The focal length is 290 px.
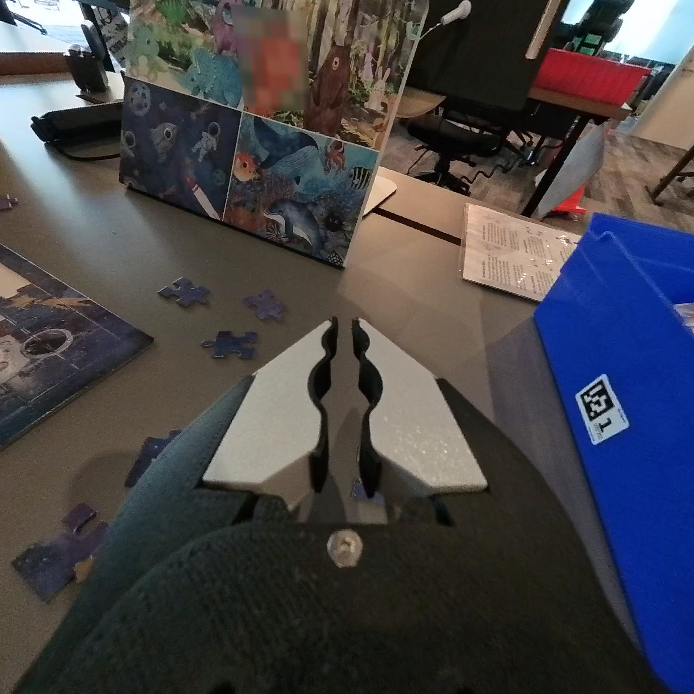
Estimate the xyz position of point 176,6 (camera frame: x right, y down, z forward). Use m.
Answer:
(-0.166, -0.332, 0.284)

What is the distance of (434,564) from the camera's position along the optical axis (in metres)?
0.05

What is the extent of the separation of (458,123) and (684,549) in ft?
7.84

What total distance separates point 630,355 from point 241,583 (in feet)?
0.76

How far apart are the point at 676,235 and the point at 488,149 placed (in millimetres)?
1934

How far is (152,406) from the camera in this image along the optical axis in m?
0.19

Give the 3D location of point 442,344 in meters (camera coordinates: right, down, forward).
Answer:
(0.086, -0.002, 0.260)

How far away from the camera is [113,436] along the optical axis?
0.17 metres

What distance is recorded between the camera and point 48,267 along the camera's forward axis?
251mm

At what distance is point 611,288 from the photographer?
0.20 meters

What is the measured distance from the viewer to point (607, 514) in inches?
6.83

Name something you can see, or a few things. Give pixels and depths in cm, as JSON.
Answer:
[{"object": "upright picture box", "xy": [248, 169], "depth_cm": 30.6}, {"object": "paper sheet", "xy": [514, 251], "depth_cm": 38.6}, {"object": "blue bin", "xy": [630, 375], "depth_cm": 17.4}]

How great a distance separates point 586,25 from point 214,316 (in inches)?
85.04

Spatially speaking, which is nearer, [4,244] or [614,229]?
[614,229]

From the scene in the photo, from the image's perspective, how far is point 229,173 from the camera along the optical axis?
312 millimetres

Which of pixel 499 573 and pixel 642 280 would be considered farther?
pixel 642 280

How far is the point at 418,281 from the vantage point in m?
0.32

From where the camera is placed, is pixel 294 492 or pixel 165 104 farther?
pixel 165 104
